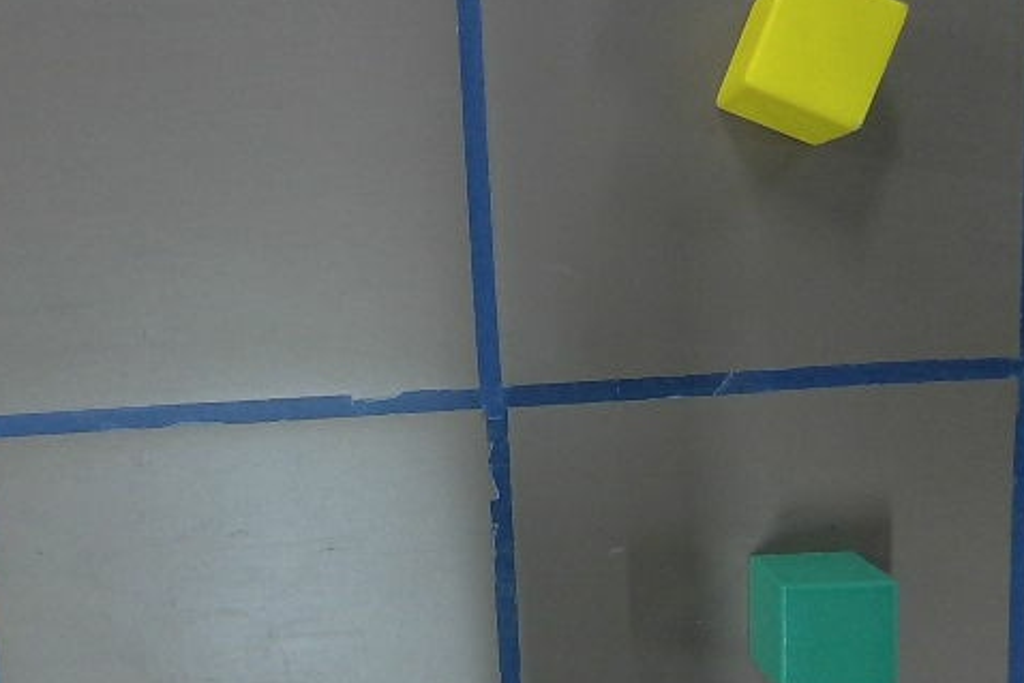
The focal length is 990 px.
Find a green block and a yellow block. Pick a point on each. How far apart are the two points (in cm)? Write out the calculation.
Green block: at (823, 609), depth ≈ 41.0 cm
Yellow block: at (819, 35), depth ≈ 37.8 cm
Offset across the image ≈ 22.5 cm
Depth offset = 41.0 − 37.8 = 3.2 cm
Distance = √(offset across the image² + depth offset²) = √(22.5² + 3.2²) = 22.7 cm
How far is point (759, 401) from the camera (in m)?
0.448
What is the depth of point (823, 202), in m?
0.436
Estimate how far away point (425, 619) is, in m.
0.459
